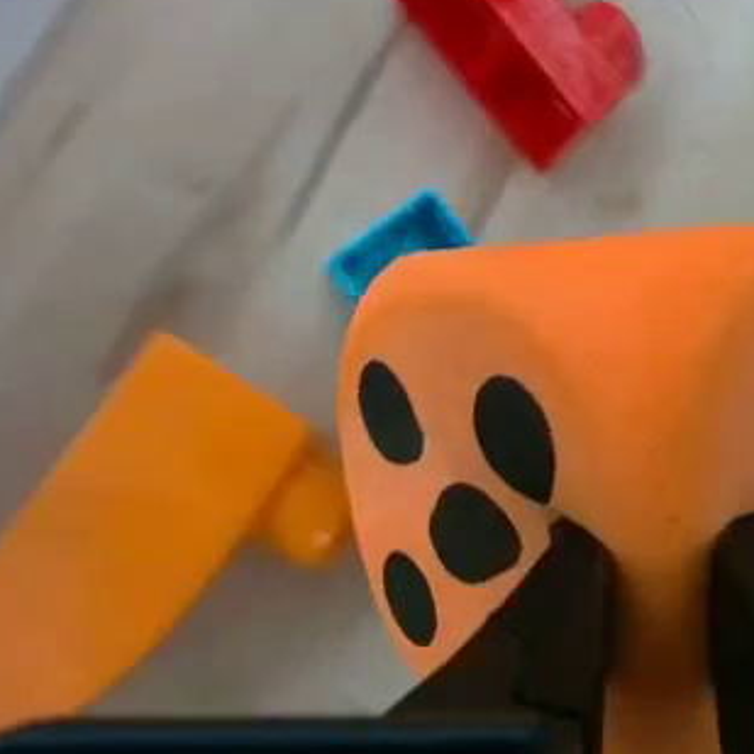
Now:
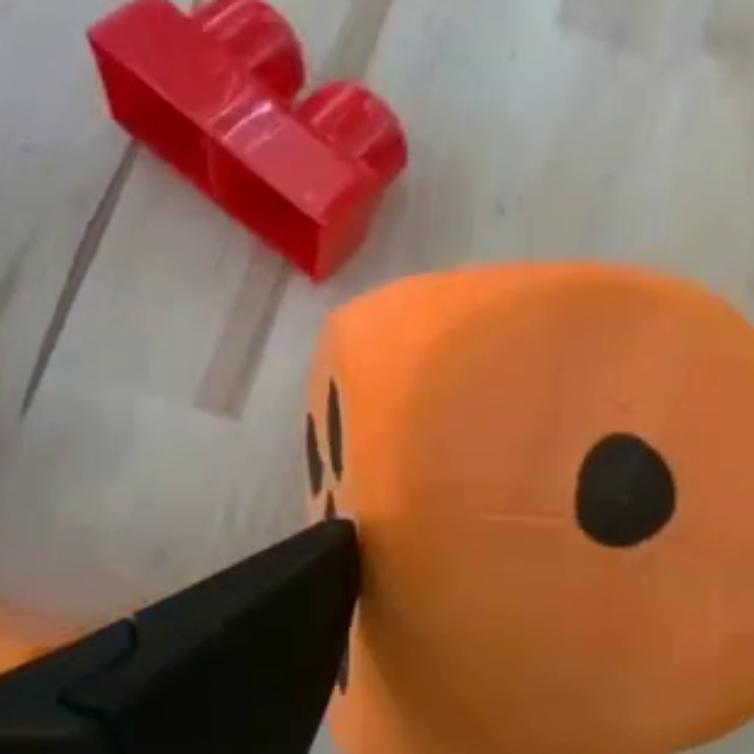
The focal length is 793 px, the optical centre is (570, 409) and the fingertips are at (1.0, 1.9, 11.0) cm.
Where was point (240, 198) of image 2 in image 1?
[498, 86]
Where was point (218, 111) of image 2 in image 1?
[518, 7]
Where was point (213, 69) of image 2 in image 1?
out of view
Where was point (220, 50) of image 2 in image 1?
out of view
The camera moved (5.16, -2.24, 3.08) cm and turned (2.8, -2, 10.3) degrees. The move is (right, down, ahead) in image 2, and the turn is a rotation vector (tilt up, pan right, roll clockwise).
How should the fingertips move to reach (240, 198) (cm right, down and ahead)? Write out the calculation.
Match in image 1: (498, 86)
Lens distortion: small
Without the rotation = (498, 86) rotated by (-2.8, 2, -10.3) degrees = (475, 146)
Shift in x = 475 - 240 = 235 px
Pixels from centre = 475 - 570 = -95 px
Depth = (focal length * move right - pixels from centre * move ahead) / shift = (793 * 5.16 - (-95) * 3.08) / 235 = (4091.88 - (-292.6)) / 235 = 4384.48 / 235 = 18.7 cm
Right of the camera = (x - centre x) * depth / focal length = (240 - 570) * 18.7 / 793 = -7.8 cm
Down from the camera = (y - centre y) * depth / focal length = (198 - 409) * 18.7 / 793 = -5.0 cm
From the fingertips = (right, down, depth) - fingertips = (-7.8, -5.0, 18.7) - (1.0, 1.9, 11.0) = (-8.8, -6.9, 7.7) cm
Between the fingers? no
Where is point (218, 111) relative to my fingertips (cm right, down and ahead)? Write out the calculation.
Match in image 1: (518, 7)
Lens distortion: small
Without the rotation = (518, 7) rotated by (-2.8, 2, -10.3) degrees = (481, 68)
Shift in x = 481 - 218 = 263 px
Pixels from centre = 481 - 570 = -89 px
Depth = (focal length * move right - pixels from centre * move ahead) / shift = (793 * 5.16 - (-89) * 3.08) / 263 = (4091.88 - (-274.12)) / 263 = 4366 / 263 = 16.6 cm
Right of the camera = (x - centre x) * depth / focal length = (218 - 570) * 16.6 / 793 = -7.4 cm
Down from the camera = (y - centre y) * depth / focal length = (111 - 409) * 16.6 / 793 = -6.2 cm
From the fingertips = (right, down, depth) - fingertips = (-7.4, -6.2, 16.6) - (1.0, 1.9, 11.0) = (-8.4, -8.1, 5.6) cm
Between the fingers? no
